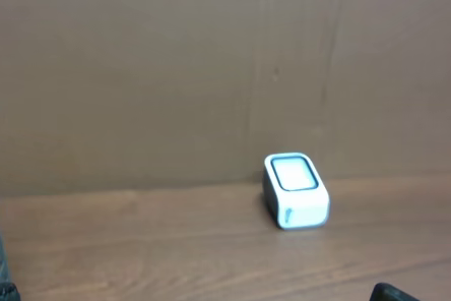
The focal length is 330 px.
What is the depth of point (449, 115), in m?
0.674
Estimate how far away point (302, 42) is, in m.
0.589
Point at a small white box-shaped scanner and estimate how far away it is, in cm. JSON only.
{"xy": [296, 194], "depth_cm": 56.5}
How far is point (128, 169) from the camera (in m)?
0.702
